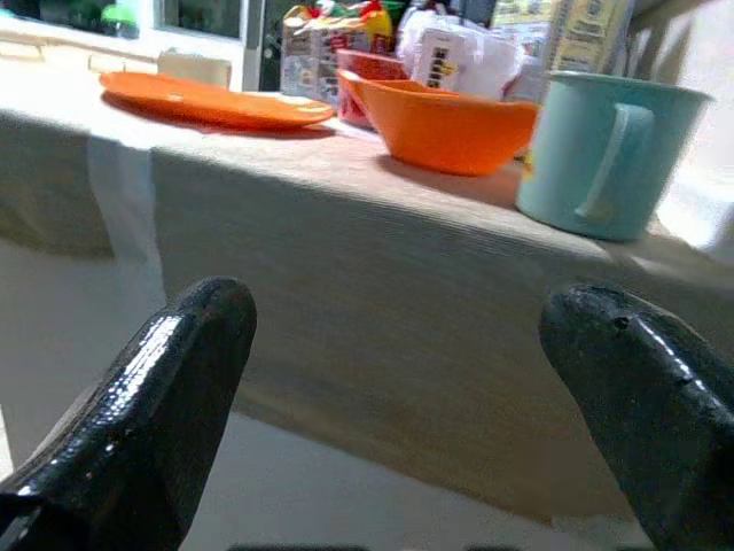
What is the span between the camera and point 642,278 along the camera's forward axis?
7.30 inches

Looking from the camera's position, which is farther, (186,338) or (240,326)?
(240,326)

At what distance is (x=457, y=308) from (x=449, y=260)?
0.075ft

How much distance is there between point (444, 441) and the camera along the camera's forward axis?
0.783 ft

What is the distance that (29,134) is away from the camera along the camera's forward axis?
26.9 centimetres

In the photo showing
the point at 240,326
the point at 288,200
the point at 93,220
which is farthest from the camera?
the point at 93,220

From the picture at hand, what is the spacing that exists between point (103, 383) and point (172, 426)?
1.1 cm

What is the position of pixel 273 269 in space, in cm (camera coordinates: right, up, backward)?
(-4.7, 0.1, -23.2)

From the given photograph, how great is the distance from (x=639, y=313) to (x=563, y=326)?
0.77 inches

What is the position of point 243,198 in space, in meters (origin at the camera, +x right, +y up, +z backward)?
(-0.060, 0.035, -0.224)

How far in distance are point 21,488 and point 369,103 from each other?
0.31m

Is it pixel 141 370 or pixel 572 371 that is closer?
pixel 141 370

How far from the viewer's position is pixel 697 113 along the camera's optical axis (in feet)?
0.69

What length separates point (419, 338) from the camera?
0.22 metres

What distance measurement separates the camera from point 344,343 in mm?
235

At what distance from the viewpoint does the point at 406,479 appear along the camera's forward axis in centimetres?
26.1

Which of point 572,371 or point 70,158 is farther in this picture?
point 70,158

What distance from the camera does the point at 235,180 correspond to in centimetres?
22.3

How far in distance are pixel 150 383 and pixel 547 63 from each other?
19.50 inches

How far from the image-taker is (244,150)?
0.868 feet

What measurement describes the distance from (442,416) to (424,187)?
0.402ft

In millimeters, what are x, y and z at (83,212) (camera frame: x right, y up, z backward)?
(-171, 35, -278)

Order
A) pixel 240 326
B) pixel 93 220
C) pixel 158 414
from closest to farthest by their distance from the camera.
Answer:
pixel 158 414, pixel 240 326, pixel 93 220
